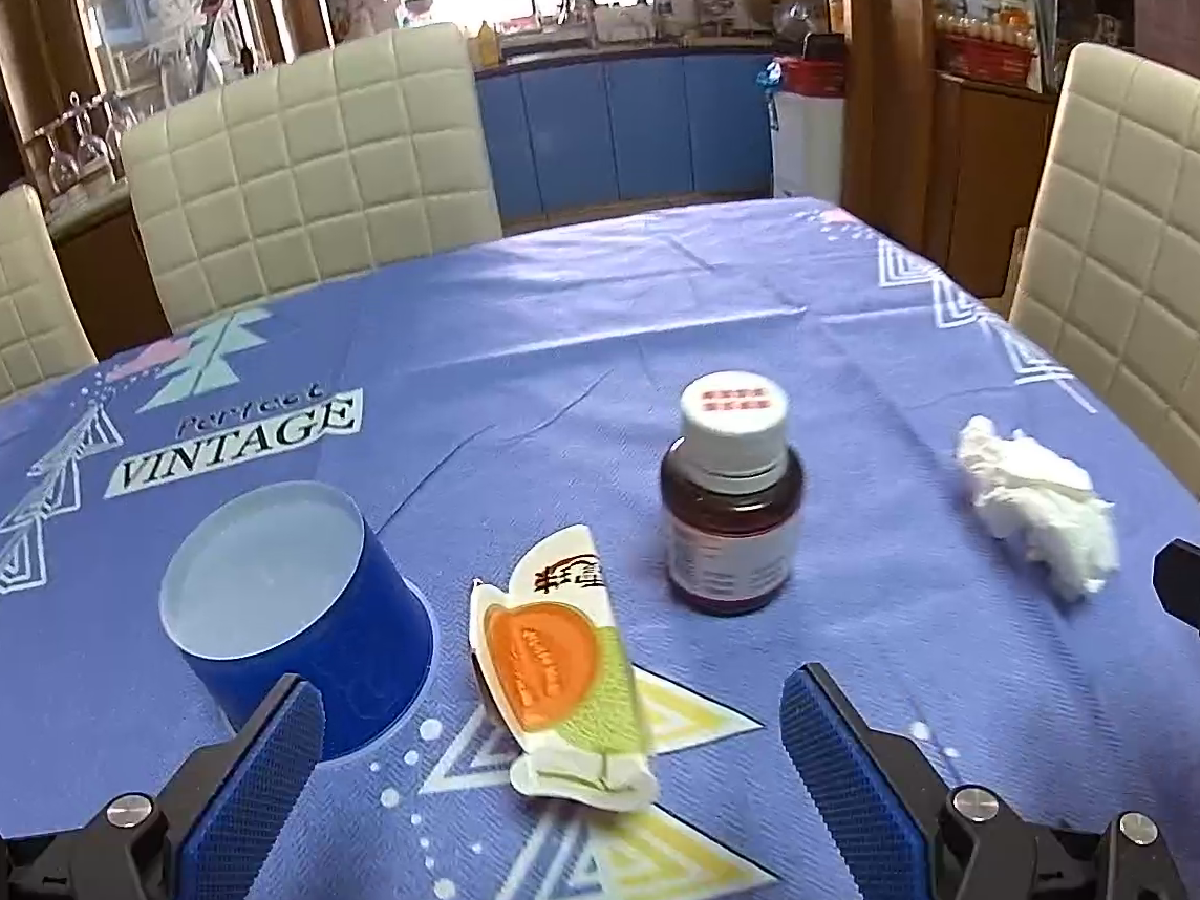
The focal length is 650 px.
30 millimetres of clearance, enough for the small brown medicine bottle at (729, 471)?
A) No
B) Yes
A) No
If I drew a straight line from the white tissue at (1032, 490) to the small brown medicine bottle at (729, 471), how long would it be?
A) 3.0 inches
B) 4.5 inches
B) 4.5 inches
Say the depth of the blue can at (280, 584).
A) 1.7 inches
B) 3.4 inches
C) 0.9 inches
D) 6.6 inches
D) 6.6 inches
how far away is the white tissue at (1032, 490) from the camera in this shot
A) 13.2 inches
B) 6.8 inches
B) 6.8 inches
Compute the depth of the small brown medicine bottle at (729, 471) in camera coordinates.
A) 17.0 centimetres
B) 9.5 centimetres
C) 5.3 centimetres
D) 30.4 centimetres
A) 17.0 centimetres
